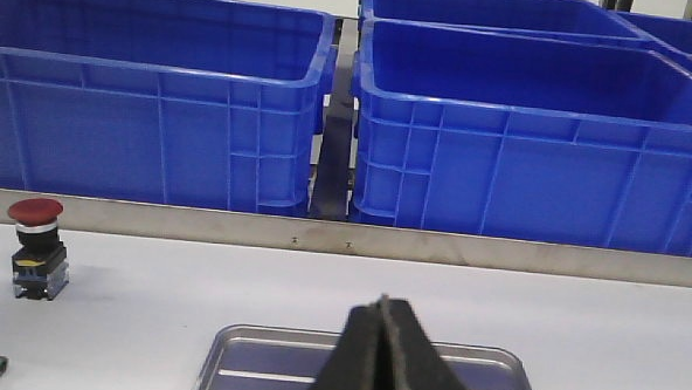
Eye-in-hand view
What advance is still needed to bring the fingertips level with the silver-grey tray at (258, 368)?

25 centimeters.

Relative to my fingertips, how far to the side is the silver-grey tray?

Left: 9 centimeters.

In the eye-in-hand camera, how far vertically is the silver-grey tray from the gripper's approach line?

Down: 20 centimeters.

